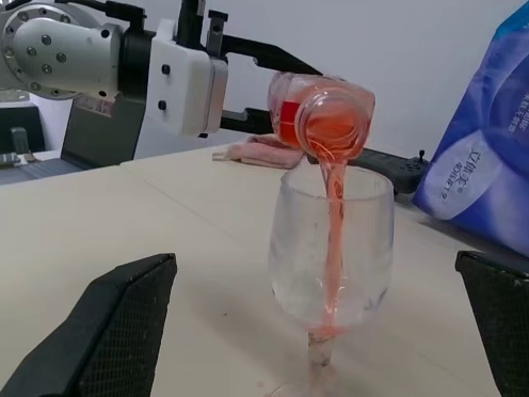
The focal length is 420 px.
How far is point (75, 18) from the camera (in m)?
0.267
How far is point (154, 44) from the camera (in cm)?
25.1
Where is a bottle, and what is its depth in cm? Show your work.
Pixel: (321, 115)
Edge pixels: (270, 112), (369, 124)
Apparent span = √((369 - 270)² + (124 - 112)²) = 100 px
Physical span ≈ 6.0 cm
Distance from the camera = focal length · physical span / apparent span = 420 · 6.0 / 100 = 25.2 cm
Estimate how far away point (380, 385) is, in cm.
32.1
